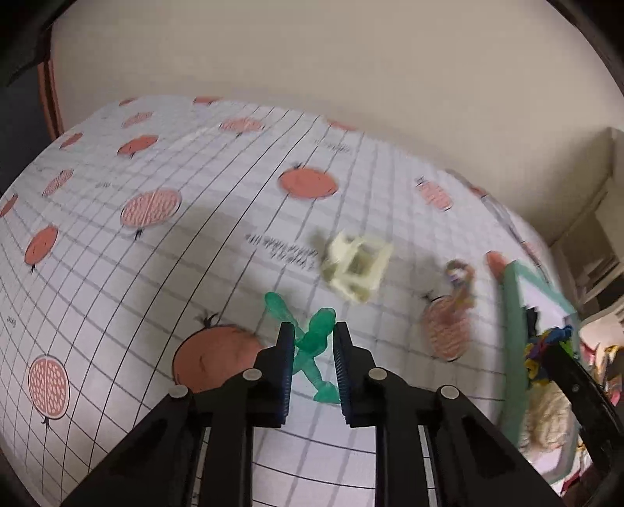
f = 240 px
Prompt: Report the point-to-point distance between pixel <210, 167> and pixel <174, 343>. [metres] Reply in plain English.
Response: approx 0.209 m

Prompt: Between pixel <210, 167> and pixel <502, 351>, what's closest to the camera? Reply in plain English.
Response: Pixel <502, 351> sits closer.

Prompt: Pixel <391, 174> is how far from the camera? [metres] Reply in plain English.
Response: It's roughly 0.321 m from the lens.

Prompt: Order pixel <174, 343> and pixel <308, 183> by distance to the camera: which is closest? Reply in plain English.
Response: That would be pixel <174, 343>.

Prompt: Compute the norm of the vector from pixel <488, 412> to pixel <242, 163>. [metres] Reply in plain English.
Response: About 0.390 m, straight-line.

Prompt: Please tell me whether pixel <488, 412> or pixel <242, 163> is farther from the camera. Reply in plain English.
Response: pixel <242, 163>

Prompt: How long would a straight line from pixel <308, 183> to pixel <391, 174> be? [metres] Reply in plain English.
Response: Close to 0.139 m.

